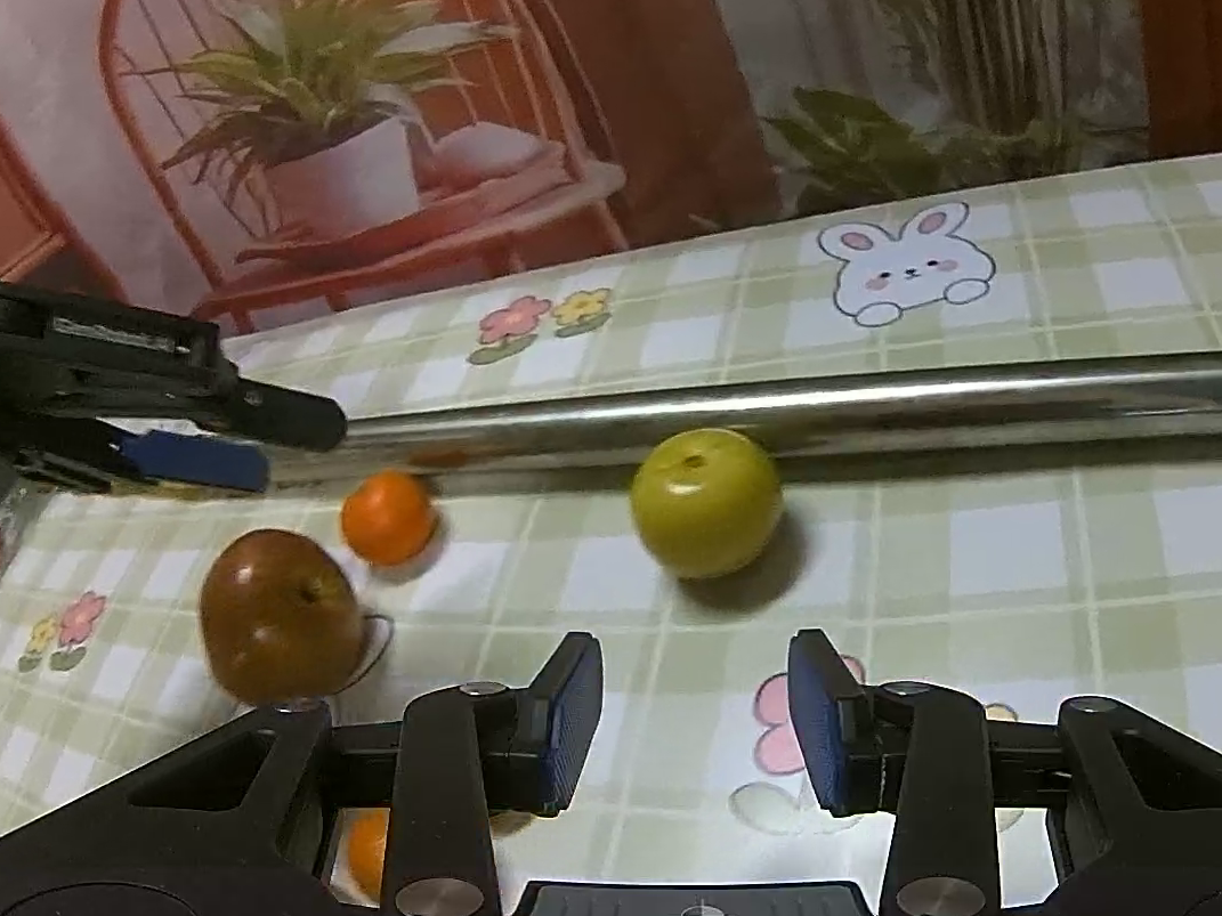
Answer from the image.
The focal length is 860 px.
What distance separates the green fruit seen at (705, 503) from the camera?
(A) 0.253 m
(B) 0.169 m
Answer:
A
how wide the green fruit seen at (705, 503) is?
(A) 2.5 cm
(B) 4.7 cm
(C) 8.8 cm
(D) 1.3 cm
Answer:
B
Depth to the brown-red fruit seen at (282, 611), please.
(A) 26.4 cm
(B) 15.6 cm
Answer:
A
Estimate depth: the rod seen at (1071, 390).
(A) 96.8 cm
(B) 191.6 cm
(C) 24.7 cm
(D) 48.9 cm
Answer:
C
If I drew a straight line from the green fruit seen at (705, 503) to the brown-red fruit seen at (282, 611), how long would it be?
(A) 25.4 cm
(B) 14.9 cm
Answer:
B
